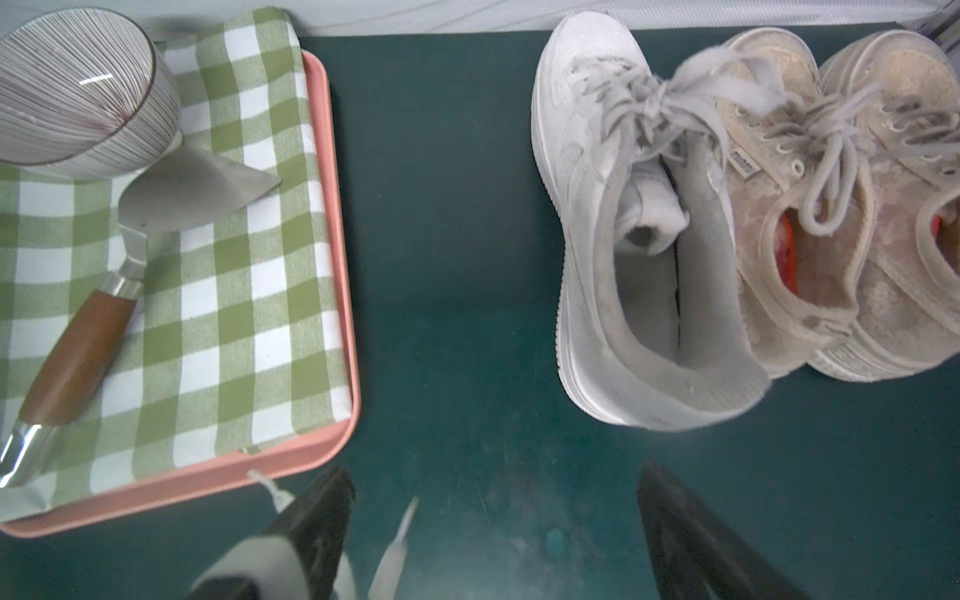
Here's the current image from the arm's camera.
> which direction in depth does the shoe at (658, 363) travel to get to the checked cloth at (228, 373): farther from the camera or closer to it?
farther
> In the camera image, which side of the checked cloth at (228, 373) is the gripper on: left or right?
right
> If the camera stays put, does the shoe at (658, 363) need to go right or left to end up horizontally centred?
left
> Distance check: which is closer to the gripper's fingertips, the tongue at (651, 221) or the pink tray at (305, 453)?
the tongue
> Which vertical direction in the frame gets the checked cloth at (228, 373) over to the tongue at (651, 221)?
up
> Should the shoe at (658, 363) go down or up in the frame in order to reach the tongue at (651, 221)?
up
